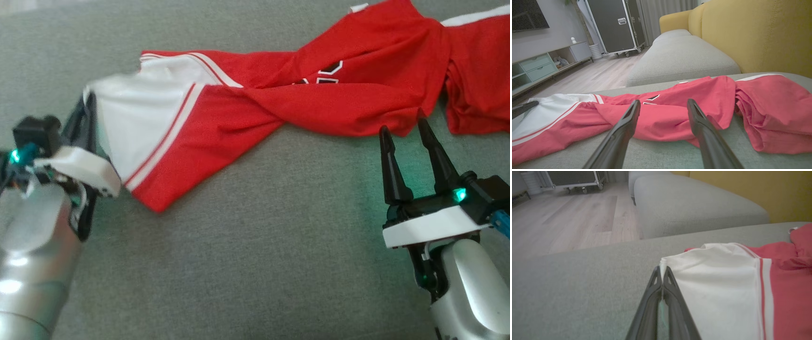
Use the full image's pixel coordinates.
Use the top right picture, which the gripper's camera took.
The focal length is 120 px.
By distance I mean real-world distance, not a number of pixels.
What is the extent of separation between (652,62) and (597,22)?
2348mm

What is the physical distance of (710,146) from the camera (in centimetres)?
6.4

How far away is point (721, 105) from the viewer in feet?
0.603

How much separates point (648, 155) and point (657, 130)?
0.119 feet

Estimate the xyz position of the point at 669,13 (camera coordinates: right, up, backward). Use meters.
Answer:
(0.194, 2.089, -2.951)

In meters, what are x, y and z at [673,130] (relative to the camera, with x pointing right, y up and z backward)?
(0.016, -0.054, -0.167)

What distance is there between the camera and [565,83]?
5.631ft

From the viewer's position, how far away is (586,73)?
2006 mm

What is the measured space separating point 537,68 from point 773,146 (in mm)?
2466

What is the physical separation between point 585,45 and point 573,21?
0.754 metres

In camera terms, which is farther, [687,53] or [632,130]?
[687,53]

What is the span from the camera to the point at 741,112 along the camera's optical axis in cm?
17.2

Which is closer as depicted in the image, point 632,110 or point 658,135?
point 632,110

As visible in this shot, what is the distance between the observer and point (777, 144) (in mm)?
130

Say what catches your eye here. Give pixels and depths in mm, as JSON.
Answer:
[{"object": "wooden floor", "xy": [601, 72], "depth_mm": 1881}, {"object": "yellow backrest", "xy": [758, 35], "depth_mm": 414}, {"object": "black case", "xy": [615, 26], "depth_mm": 2227}, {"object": "cushion", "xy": [676, 155], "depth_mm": 153}, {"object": "garment", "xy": [770, 106], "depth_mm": 149}]

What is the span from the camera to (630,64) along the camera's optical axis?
201.4 centimetres

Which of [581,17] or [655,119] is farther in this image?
[581,17]

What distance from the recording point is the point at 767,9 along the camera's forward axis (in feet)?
1.180
